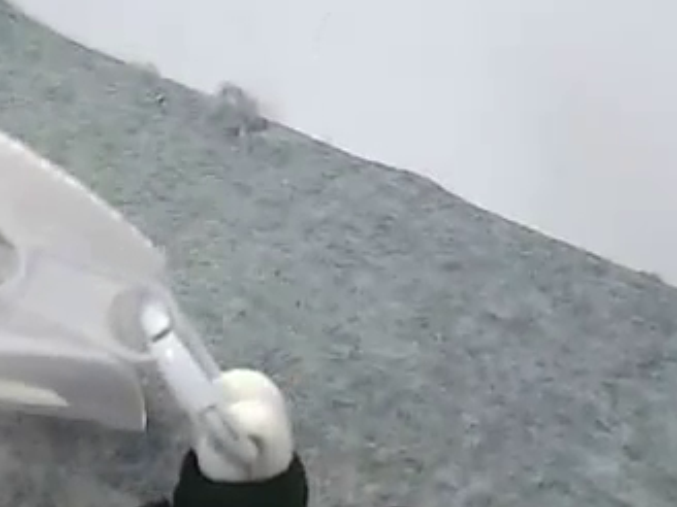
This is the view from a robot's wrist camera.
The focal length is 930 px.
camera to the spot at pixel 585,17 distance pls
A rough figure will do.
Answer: 40cm
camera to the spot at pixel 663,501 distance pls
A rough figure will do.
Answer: 30cm
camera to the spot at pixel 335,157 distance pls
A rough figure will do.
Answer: 48cm
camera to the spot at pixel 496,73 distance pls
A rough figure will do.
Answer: 43cm
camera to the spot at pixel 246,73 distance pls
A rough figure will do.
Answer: 50cm
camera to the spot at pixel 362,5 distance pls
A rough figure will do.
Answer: 45cm
